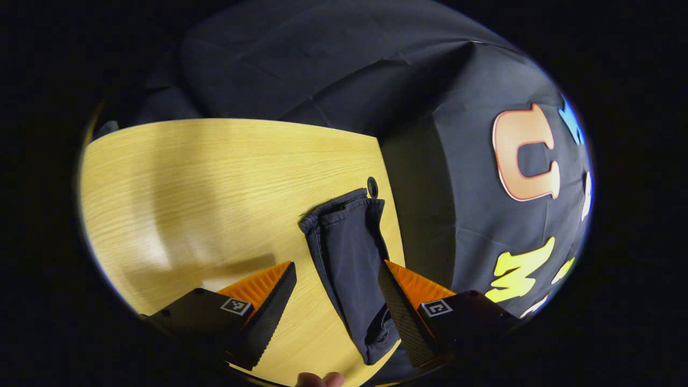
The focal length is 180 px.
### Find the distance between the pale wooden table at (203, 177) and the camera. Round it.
12 centimetres

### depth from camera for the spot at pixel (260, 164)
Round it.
18 centimetres

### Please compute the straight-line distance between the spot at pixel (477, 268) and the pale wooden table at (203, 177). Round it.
67 centimetres

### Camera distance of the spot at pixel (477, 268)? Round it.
37 centimetres

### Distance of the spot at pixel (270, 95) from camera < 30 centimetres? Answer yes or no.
no

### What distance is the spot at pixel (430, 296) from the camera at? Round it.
8 centimetres

